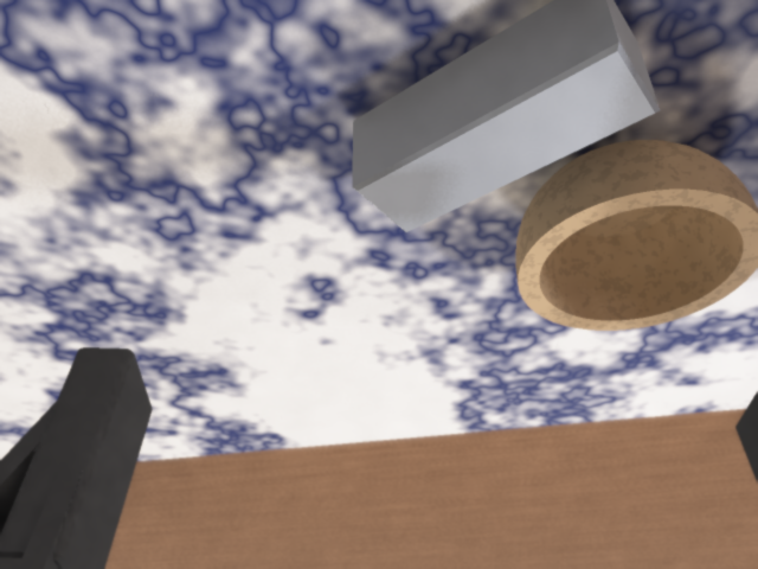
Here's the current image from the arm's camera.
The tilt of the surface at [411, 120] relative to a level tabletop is 90 deg.
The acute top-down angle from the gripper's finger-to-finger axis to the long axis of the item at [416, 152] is 39 deg.
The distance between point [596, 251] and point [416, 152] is 7 cm.
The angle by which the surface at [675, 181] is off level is 89 deg.
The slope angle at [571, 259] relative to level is 61 deg.
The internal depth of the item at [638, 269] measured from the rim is 2 cm.
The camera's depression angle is 35 deg.
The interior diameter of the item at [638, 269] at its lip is 4 cm.
